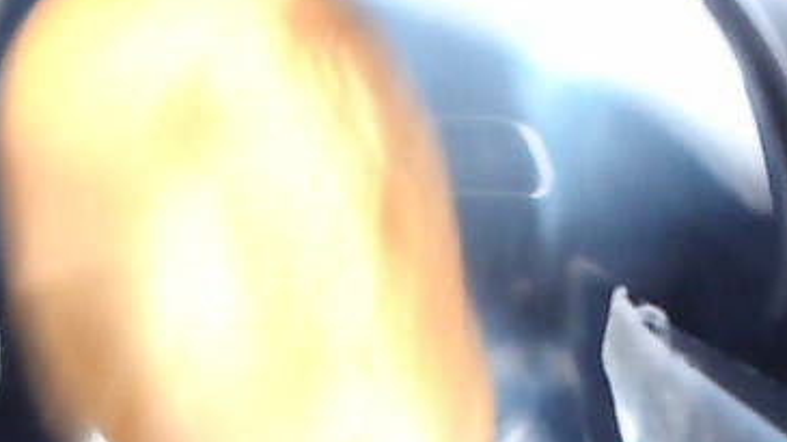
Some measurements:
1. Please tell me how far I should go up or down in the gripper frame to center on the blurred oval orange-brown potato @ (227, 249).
Up: 1.7 cm.
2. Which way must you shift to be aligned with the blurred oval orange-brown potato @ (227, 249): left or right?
Left.
